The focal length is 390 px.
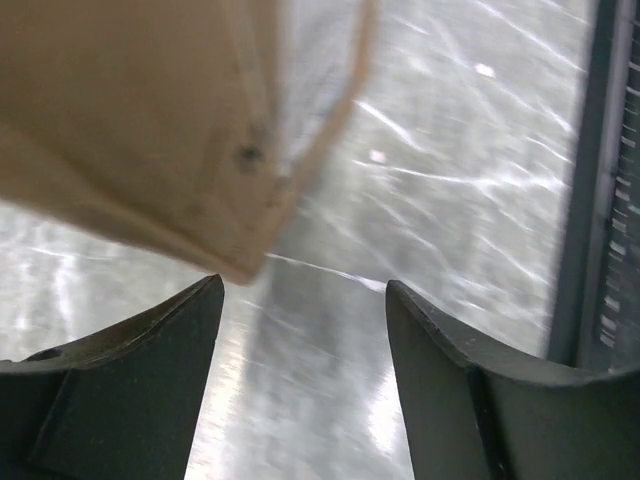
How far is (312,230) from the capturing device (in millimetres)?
258

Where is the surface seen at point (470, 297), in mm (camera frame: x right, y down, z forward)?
(99, 36, 254)

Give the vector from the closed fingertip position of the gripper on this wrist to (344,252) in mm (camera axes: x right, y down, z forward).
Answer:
(23, -11, 107)

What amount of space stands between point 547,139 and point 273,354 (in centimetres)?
24.2

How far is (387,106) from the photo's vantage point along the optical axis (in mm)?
277

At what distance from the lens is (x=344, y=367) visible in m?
0.243

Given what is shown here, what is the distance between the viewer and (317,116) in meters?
0.273

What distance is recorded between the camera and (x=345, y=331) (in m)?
0.247

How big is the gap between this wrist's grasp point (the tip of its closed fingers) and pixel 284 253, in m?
0.107

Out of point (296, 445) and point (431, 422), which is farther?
point (296, 445)

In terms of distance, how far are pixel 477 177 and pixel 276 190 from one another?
13.8cm

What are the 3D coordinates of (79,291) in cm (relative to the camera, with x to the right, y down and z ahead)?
(-15.1, 3.1, 24.4)

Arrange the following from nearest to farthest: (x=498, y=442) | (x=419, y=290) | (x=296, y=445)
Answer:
(x=498, y=442) → (x=296, y=445) → (x=419, y=290)

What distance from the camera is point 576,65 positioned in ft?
0.950

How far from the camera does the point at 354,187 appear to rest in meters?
0.264

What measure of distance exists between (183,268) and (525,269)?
224mm

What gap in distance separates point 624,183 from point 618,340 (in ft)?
0.359

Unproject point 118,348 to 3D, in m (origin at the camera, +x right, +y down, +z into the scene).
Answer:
(-0.042, 0.022, 0.081)

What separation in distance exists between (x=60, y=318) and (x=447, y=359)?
0.248 m

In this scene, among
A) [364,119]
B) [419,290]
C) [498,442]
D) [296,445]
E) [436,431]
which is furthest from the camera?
[364,119]

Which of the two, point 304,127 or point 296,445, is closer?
point 296,445

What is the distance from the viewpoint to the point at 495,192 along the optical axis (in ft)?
0.880

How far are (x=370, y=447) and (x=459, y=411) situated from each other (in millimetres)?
186

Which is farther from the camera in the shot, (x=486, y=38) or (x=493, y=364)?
(x=486, y=38)

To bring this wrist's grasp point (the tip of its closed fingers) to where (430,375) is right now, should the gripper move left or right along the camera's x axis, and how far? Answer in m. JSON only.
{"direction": "right", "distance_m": 0.033}

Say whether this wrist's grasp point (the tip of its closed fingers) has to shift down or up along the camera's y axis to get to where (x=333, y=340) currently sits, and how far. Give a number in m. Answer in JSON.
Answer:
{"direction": "down", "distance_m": 0.044}

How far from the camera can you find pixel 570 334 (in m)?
0.255
